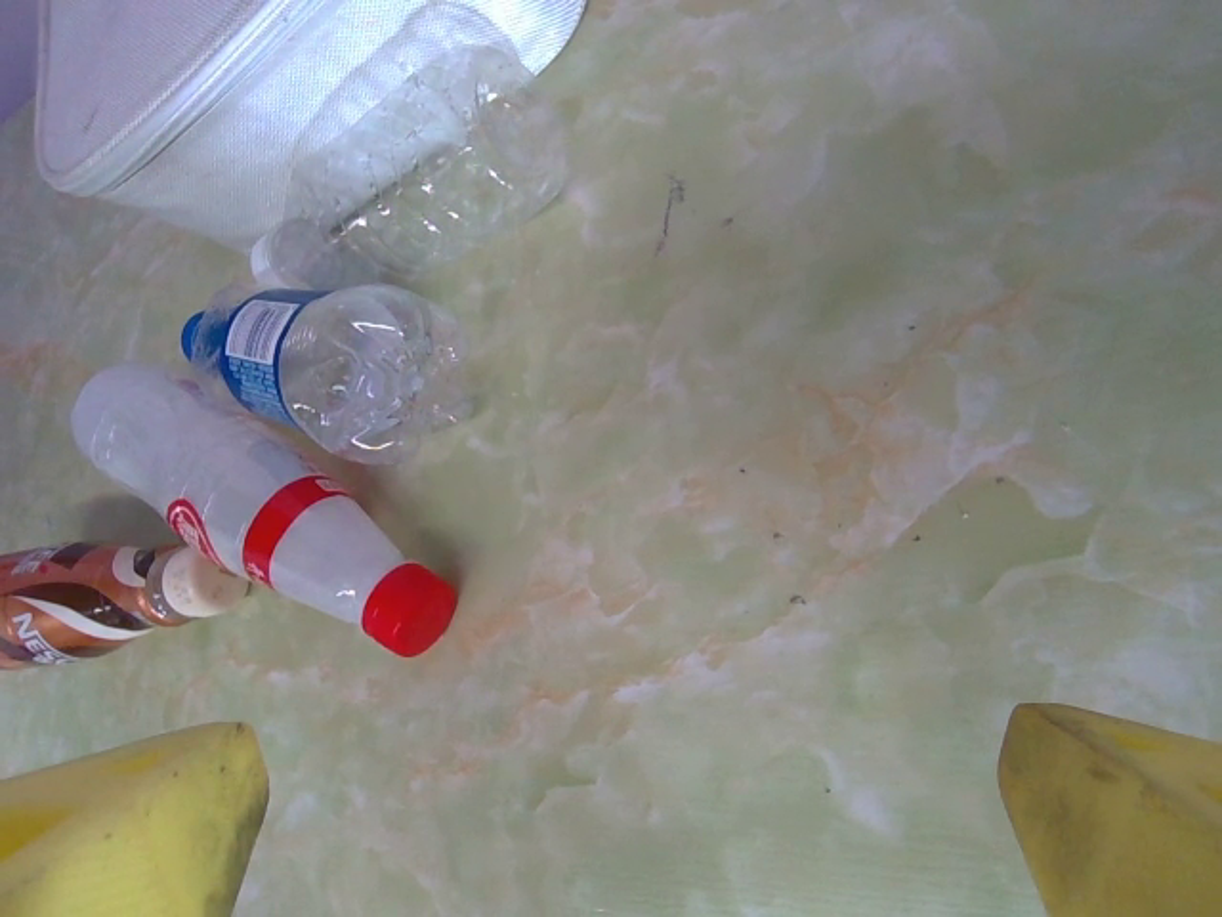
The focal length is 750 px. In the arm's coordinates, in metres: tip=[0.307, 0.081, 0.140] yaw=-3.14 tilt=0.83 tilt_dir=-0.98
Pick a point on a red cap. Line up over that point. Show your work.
Red cap: at (409, 610)
Going straight down, the gripper lands at: (876, 681)
Error right in the image ≈ -0.149 m
Error up in the image ≈ 0.022 m
Image right, in the arm's axes = (cos(yaw), sin(yaw)) = (cos(-3.14), sin(-3.14)) = (-1.000, -0.002)
Image up, in the arm's axes = (-sin(yaw), cos(yaw)) = (0.002, -1.000)
Move = error right × image right + error up × image up = -0.149 × (-1.000, -0.002) + 0.022 × (0.002, -1.000) = (0.149, -0.022) m
New position = tip + move = (0.307, 0.081) + (0.149, -0.022) = (0.456, 0.059) m
Distance to move = √(0.149² + (-0.022)²) = 0.151 m
Lined up before moving (within 0.02 m)? 0.151 ≥ 0.02, so no
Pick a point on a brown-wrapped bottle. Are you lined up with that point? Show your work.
Brown-wrapped bottle: at (73, 600)
Going straight down, the gripper lands at: (876, 681)
Error right in the image ≈ -0.334 m
Error up in the image ≈ 0.032 m
Image right, in the arm's axes = (cos(yaw), sin(yaw)) = (cos(-3.14), sin(-3.14)) = (-1.000, -0.002)
Image up, in the arm's axes = (-sin(yaw), cos(yaw)) = (0.002, -1.000)
Move = error right × image right + error up × image up = -0.334 × (-1.000, -0.002) + 0.032 × (0.002, -1.000) = (0.334, -0.031) m
New position = tip + move = (0.307, 0.081) + (0.334, -0.031) = (0.641, 0.050) m
Distance to move = √(0.334² + (-0.031)²) = 0.335 m
Lined up (within 0.02 m)? 0.335 ≥ 0.02, so no
